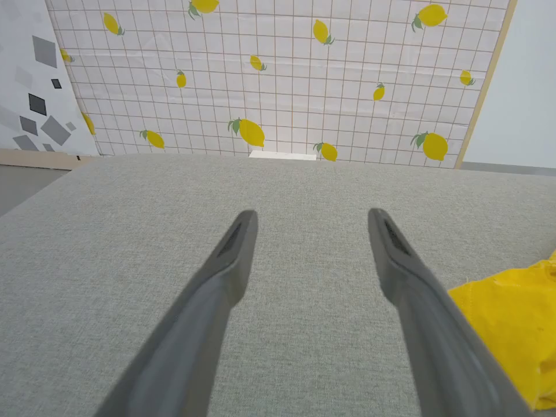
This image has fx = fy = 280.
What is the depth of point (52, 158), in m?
1.033
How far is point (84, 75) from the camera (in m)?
0.855
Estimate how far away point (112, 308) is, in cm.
19.7
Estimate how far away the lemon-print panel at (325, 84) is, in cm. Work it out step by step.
Actual size ≈ 125.4 cm
Endpoints: (72, 84), (488, 84)
Size in the image = 488 - 72 = 416 px
Depth = focal length * actual size / size in the image = 280 * 125.4 / 416 = 84.4 cm
